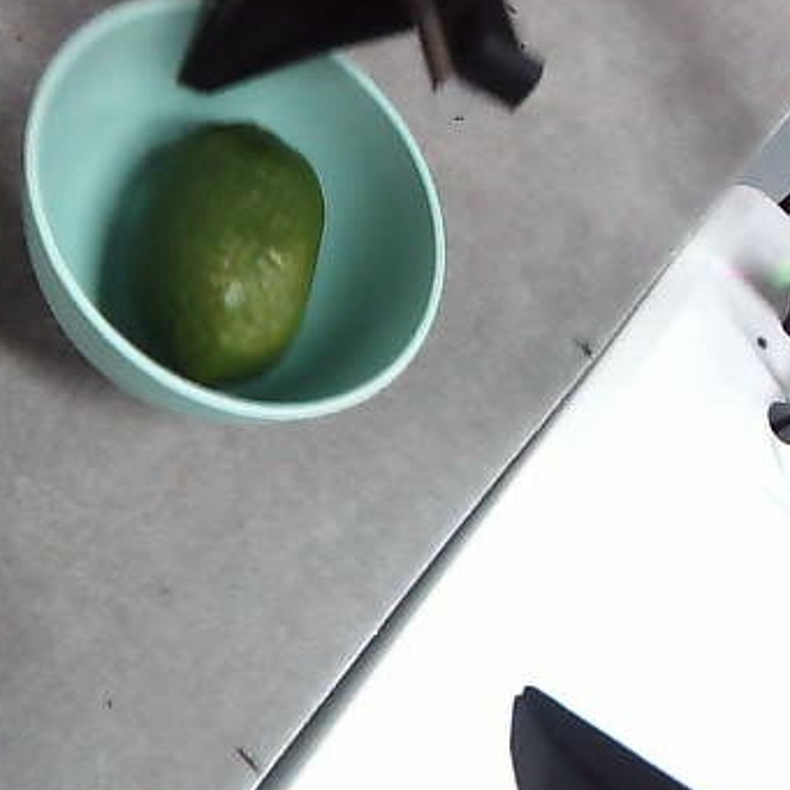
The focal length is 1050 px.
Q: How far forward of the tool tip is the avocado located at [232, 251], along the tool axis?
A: 205 mm ahead.
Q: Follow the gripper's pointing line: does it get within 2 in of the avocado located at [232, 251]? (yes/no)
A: yes
